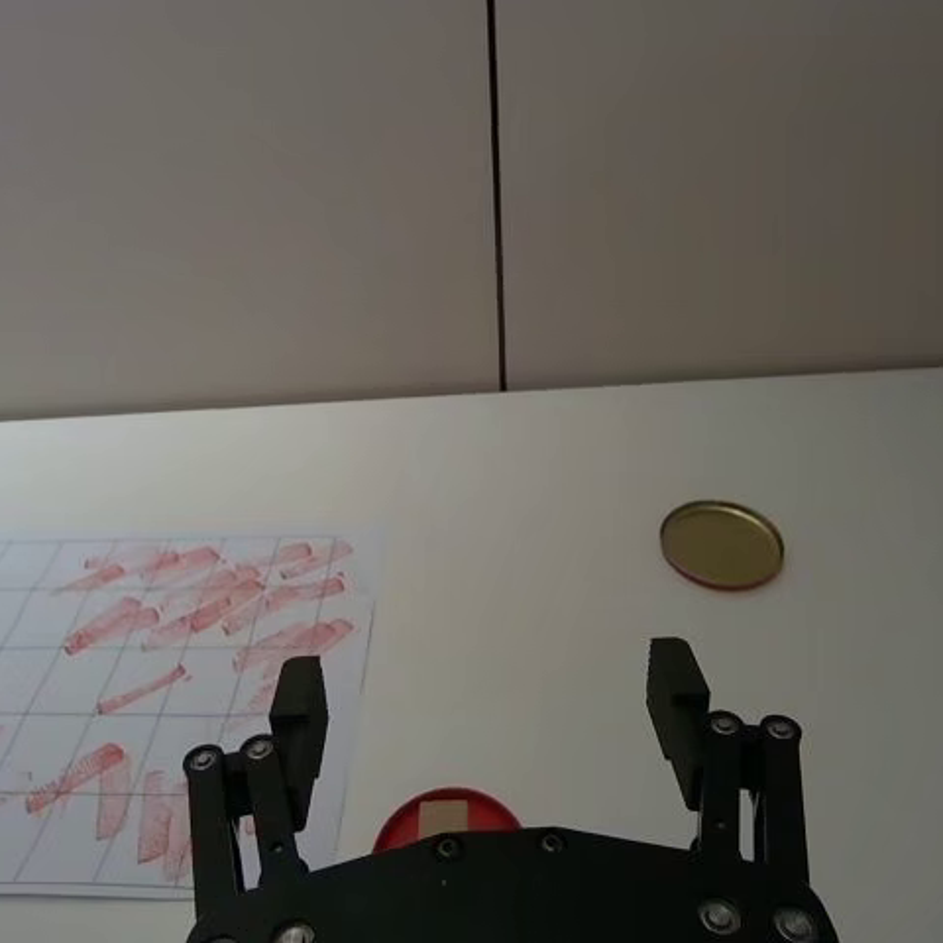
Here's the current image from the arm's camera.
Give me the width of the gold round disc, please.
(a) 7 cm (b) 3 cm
(a) 7 cm
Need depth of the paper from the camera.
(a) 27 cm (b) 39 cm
(b) 39 cm
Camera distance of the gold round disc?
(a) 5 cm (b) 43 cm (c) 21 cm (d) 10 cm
(b) 43 cm
